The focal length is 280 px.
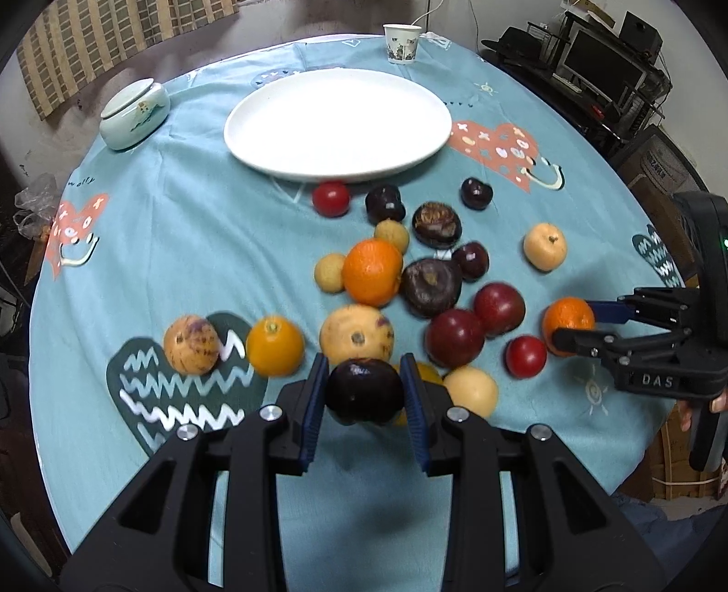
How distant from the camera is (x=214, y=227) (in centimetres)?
22.3

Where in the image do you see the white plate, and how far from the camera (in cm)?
[338, 120], 28.9 cm

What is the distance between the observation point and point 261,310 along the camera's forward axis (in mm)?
195

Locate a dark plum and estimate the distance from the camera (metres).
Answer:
[364, 391], 0.105 metres

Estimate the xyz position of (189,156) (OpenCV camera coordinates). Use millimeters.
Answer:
(-213, -168, 264)

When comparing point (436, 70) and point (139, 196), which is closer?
point (139, 196)

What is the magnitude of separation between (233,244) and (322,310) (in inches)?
3.89

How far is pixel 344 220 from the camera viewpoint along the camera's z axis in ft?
0.76

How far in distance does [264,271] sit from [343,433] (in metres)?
0.13

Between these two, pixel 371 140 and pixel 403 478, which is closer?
pixel 403 478

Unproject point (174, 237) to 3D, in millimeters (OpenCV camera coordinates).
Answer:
(-178, -54, 217)

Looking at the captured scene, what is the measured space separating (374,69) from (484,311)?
454mm

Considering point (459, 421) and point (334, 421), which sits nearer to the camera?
point (459, 421)

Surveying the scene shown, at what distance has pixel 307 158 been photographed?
0.26 metres

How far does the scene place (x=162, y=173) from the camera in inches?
10.02

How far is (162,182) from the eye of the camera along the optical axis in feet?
0.81

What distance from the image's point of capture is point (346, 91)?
314 millimetres

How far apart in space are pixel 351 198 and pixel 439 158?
0.377ft

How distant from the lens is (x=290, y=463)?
65 millimetres
